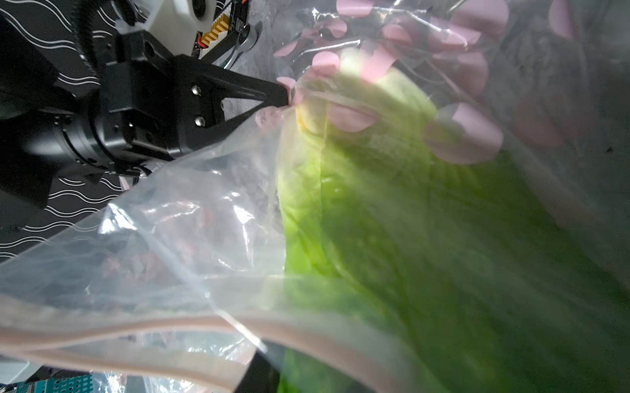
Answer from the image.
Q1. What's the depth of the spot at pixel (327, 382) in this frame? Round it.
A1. approximately 6 centimetres

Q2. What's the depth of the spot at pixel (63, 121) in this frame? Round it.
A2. approximately 17 centimetres

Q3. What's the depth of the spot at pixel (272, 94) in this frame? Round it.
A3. approximately 17 centimetres

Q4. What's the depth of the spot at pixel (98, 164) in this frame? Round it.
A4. approximately 18 centimetres

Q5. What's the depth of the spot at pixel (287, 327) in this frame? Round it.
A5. approximately 8 centimetres

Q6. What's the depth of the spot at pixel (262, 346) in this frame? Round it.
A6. approximately 7 centimetres

